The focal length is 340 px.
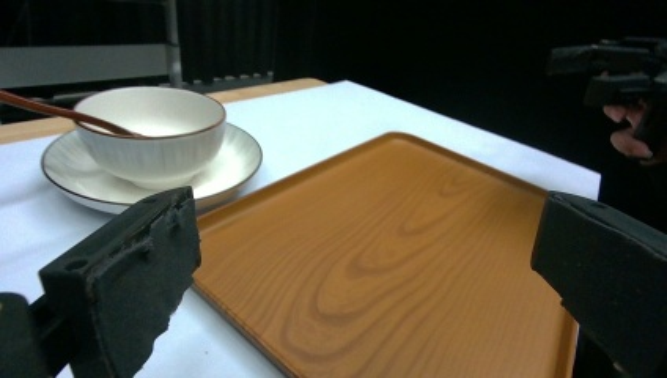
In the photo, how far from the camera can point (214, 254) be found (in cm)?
25.5

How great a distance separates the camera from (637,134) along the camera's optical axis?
32.3cm

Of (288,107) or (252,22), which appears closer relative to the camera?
(288,107)

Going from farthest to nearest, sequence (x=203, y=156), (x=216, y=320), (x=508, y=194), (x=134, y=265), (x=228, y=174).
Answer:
(x=508, y=194), (x=228, y=174), (x=203, y=156), (x=216, y=320), (x=134, y=265)

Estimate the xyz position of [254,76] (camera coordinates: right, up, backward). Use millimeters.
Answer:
(-660, 936, -2826)

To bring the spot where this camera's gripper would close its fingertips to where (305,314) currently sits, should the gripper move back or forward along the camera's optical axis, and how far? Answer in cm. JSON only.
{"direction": "forward", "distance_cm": 11.1}

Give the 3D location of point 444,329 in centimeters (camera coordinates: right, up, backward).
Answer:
(7.5, -9.6, -23.2)

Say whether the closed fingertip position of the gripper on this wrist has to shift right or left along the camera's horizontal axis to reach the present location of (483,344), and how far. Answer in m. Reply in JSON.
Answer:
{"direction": "right", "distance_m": 0.091}

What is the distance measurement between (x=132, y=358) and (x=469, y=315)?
23.5cm

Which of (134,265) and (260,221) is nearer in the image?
(134,265)

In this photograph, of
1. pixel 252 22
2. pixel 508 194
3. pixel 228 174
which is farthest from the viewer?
pixel 252 22

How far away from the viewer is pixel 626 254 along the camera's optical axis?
6.6 centimetres

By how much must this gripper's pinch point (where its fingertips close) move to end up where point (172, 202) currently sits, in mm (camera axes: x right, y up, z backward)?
(-47, 4, 35)

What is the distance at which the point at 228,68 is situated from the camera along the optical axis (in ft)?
8.659

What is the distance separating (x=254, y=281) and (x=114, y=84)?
213.1 centimetres

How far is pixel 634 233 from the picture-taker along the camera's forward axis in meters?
0.066

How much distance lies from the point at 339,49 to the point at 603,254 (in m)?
1.564

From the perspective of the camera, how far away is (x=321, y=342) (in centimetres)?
20.9

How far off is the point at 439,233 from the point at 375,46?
1.219 metres

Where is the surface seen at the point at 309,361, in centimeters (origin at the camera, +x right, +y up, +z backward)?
(-1.4, -10.0, -19.7)

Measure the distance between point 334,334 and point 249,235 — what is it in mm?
109

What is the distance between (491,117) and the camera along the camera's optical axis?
3.646 feet

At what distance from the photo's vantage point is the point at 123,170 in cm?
26.1

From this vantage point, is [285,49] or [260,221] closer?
[260,221]

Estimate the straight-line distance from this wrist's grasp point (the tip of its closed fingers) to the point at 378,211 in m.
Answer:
0.230

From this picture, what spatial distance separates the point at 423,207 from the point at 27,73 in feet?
5.768

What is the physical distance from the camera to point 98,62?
153.7 cm
